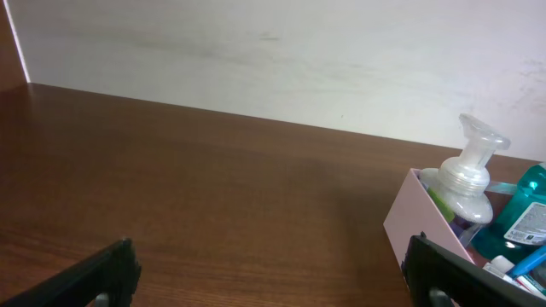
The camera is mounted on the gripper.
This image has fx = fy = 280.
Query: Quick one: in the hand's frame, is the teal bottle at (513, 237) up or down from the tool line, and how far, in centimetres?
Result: 15.6 centimetres down
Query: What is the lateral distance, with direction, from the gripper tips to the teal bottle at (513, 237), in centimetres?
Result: 28.0 centimetres to the right
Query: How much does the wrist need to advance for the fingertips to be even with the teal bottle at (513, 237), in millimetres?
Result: 175 millimetres
